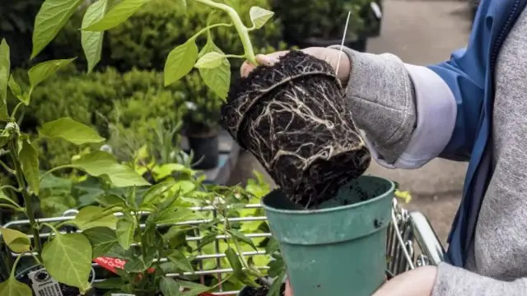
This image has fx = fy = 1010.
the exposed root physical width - 12.4 centimeters
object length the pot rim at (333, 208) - 11.6 centimeters
